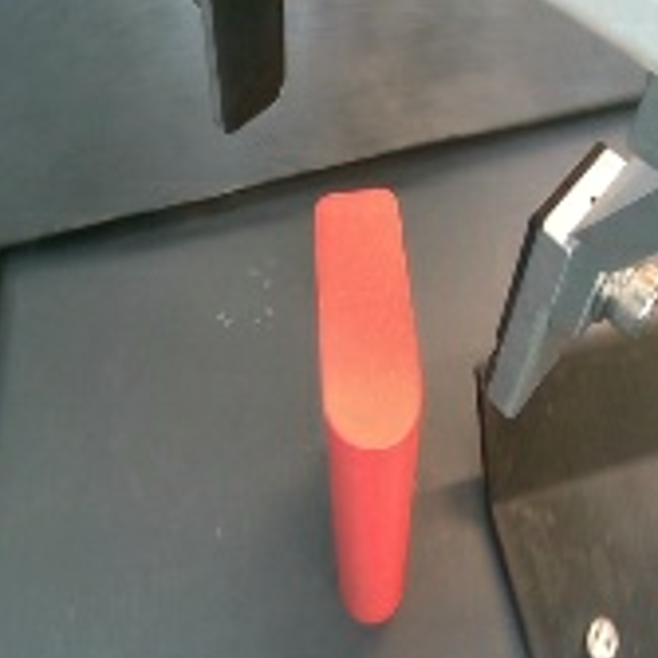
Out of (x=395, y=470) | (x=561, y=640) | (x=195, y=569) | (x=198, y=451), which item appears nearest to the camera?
(x=395, y=470)

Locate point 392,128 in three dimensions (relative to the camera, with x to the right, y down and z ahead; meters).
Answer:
(0.032, -0.076, 0.315)

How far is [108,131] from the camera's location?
303 millimetres

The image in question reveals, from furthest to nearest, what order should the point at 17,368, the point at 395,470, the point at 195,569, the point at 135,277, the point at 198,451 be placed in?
the point at 135,277 > the point at 17,368 > the point at 198,451 > the point at 195,569 > the point at 395,470

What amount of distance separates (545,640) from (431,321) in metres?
0.113

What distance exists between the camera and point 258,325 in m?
0.286

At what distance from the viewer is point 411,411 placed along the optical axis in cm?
14.5

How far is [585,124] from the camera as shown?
334 mm

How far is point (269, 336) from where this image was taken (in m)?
0.282

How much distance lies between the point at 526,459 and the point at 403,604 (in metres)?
0.061

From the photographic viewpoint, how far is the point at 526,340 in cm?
13.3

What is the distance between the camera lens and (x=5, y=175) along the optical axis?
30.1 centimetres

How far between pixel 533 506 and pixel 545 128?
0.172 meters

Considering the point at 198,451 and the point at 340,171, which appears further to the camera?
the point at 340,171

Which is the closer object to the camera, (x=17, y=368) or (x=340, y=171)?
(x=17, y=368)

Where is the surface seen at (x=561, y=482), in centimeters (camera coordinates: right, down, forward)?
(8.9, 4.4, 23.4)

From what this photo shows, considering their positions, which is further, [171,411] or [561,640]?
[171,411]

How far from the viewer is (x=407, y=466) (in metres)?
0.155

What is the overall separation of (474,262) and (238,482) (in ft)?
0.444

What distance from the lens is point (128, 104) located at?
302 mm

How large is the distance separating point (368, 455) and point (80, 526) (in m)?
0.153

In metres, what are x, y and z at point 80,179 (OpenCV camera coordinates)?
(-0.123, -0.055, 0.304)

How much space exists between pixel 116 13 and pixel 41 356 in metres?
0.128
